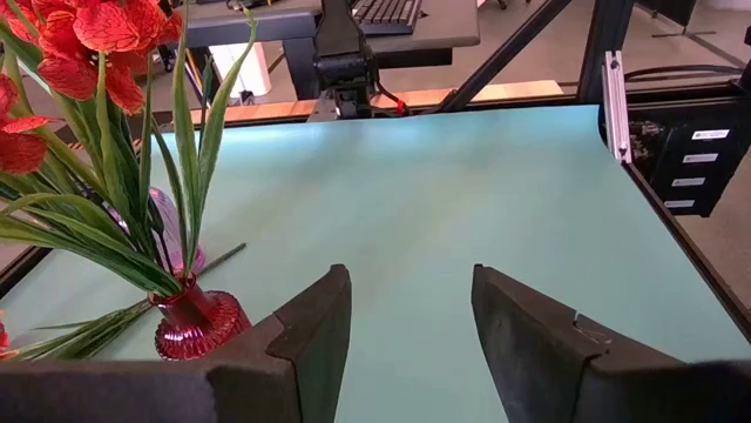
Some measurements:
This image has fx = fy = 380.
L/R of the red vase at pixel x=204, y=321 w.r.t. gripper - left
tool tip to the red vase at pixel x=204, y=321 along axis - 11.7 cm
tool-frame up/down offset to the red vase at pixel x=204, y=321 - down 9.8 cm
